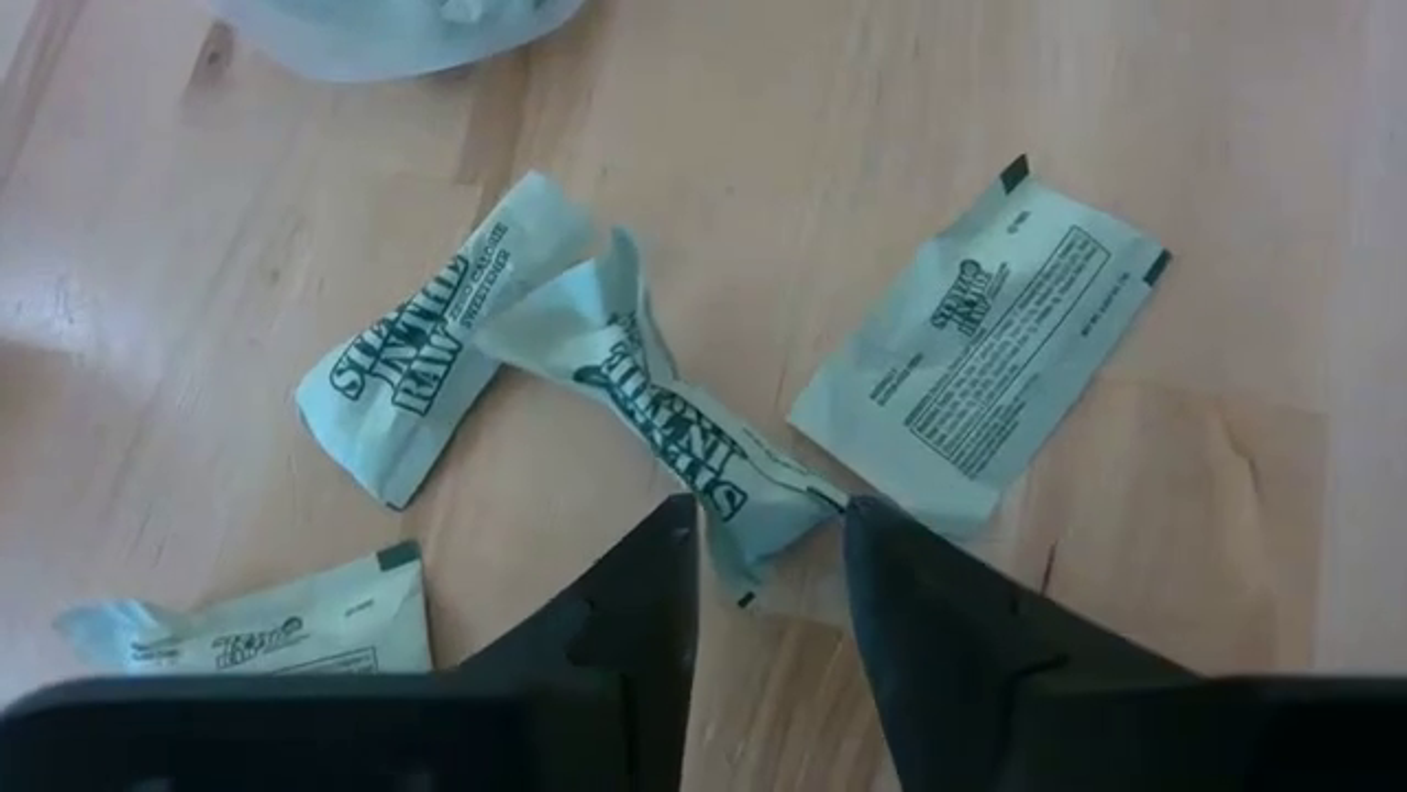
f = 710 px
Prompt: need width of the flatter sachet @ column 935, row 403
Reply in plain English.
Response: I'd put it at 3.4 cm.

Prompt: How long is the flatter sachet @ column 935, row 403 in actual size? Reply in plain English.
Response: Looks like 5.7 cm.

